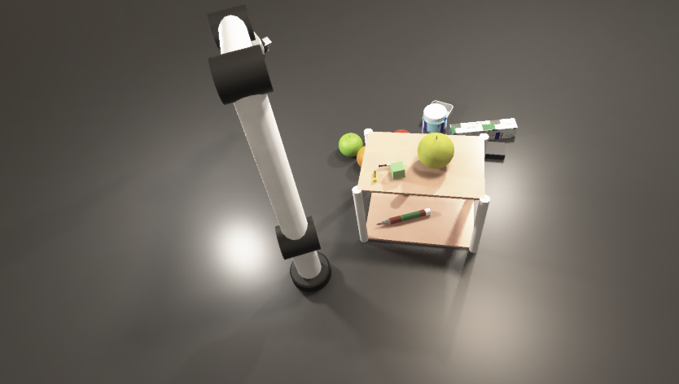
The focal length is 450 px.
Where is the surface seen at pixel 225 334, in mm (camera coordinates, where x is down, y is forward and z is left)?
(342, 1074, 272)

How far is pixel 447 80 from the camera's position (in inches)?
59.97

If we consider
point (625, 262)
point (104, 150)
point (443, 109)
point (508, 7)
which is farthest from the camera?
point (508, 7)

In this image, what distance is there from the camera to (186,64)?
176.8 centimetres

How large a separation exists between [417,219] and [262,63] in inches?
25.84

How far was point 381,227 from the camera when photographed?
3.918 ft

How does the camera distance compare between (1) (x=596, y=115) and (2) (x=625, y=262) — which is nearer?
(2) (x=625, y=262)

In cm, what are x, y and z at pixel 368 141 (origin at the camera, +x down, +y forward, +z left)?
(-12.3, 110.1, -7.1)

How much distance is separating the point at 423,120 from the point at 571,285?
0.571m

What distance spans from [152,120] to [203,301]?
765mm

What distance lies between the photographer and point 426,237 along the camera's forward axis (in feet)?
3.804

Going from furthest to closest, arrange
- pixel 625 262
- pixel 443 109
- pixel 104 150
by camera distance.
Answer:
pixel 104 150 > pixel 443 109 > pixel 625 262

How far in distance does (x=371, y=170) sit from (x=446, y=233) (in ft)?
0.920

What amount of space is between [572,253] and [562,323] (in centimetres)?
18.7

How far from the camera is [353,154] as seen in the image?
4.388ft

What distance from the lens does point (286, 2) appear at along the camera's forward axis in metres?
1.961

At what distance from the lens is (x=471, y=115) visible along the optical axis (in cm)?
141.3

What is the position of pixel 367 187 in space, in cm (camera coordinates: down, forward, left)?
(-1.0, 101.6, -6.4)

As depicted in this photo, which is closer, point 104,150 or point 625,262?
point 625,262

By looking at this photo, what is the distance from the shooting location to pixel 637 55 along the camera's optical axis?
1484 millimetres

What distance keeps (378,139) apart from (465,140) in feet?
0.681

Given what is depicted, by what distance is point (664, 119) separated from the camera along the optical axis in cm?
130.8

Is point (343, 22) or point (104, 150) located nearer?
point (104, 150)
